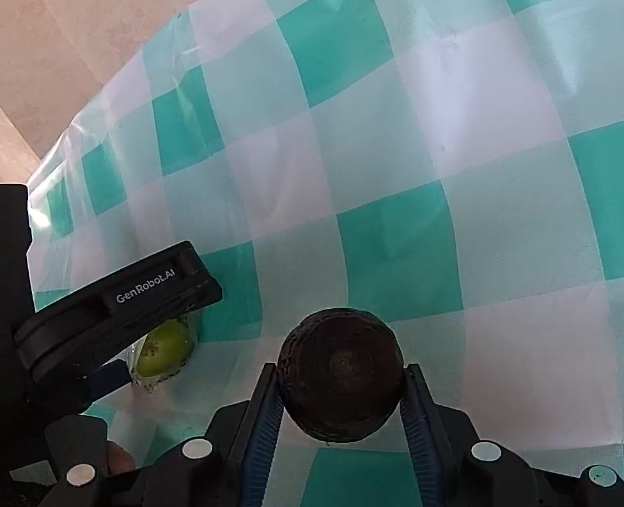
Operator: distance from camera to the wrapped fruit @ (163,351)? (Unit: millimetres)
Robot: 211 mm
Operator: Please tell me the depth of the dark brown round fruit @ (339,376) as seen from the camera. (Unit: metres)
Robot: 0.111 m
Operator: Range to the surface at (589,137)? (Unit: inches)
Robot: 4.6 in
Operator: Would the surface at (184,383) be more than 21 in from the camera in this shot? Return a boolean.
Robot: False
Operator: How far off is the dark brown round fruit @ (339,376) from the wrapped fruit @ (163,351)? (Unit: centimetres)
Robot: 13.9 cm
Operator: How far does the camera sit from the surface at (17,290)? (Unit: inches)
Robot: 4.8 in
